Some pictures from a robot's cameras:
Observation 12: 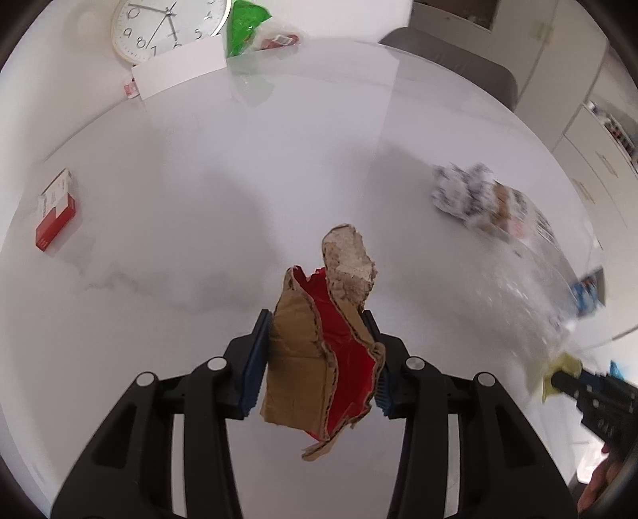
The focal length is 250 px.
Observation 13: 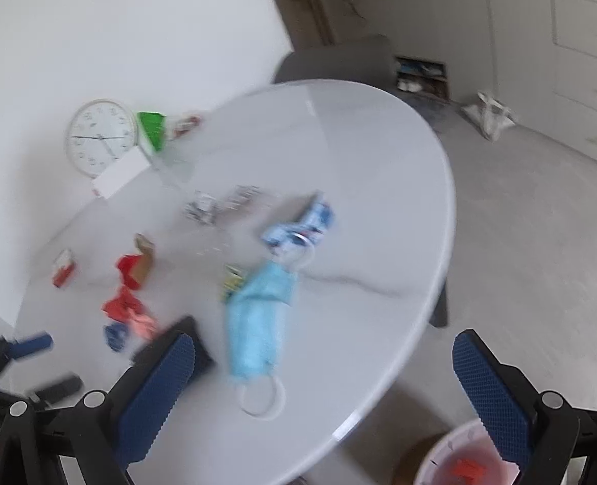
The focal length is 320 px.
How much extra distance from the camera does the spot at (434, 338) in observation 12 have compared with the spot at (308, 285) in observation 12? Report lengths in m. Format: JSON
{"result_m": 0.057}
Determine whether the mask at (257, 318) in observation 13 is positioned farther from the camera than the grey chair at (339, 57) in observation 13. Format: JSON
{"result": false}
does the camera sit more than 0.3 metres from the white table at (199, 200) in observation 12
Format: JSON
{"result": false}
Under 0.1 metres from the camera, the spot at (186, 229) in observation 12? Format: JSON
{"result": false}
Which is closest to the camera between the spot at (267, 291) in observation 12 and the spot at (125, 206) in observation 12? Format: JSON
{"result": "spot at (267, 291) in observation 12"}
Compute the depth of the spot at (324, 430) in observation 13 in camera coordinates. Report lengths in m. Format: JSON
{"result_m": 0.265}
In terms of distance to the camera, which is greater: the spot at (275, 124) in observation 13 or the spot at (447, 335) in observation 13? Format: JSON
{"result": "spot at (447, 335) in observation 13"}
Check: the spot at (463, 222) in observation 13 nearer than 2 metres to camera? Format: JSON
{"result": true}
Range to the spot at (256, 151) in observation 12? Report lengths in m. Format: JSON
{"result_m": 0.241}
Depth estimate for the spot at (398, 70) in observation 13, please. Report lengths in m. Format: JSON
{"result_m": 2.141}
